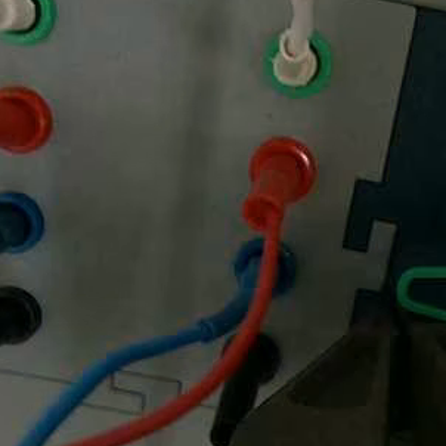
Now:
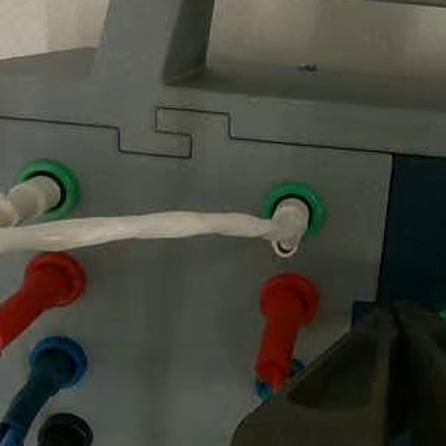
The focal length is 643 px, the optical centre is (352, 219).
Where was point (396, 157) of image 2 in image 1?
[420, 11]
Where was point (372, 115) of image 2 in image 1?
out of view
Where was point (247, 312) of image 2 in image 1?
[233, 182]
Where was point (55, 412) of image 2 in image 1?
[3, 283]
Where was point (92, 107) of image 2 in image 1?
out of view
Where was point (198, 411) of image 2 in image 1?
[166, 298]
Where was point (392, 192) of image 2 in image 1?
[411, 53]
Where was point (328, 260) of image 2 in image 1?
[332, 128]
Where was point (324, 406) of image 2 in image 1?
on the gripper
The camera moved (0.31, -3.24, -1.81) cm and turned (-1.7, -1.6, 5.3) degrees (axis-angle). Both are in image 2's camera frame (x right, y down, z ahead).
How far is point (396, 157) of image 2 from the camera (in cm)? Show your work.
Match in image 1: (420, 11)
Lens distortion: small
Without the rotation = (420, 11) rotated by (1.7, 1.6, -5.3) degrees = (418, -17)
Parallax in y = -17 - 157 = -174 px
Pixels from centre = -17 - 219 = -236 px
Depth = (focal length * move down - pixels from centre * move ahead) / parallax = (643 * (-3.24) - (-236) * (-1.81)) / (-174) = (-2083.32 - 427.16) / (-174) = -2510.48 / (-174) = 14.4 cm
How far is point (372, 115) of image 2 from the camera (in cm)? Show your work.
Match in image 1: out of view, so can't triangulate
Depth by eye ~ 14.0 cm
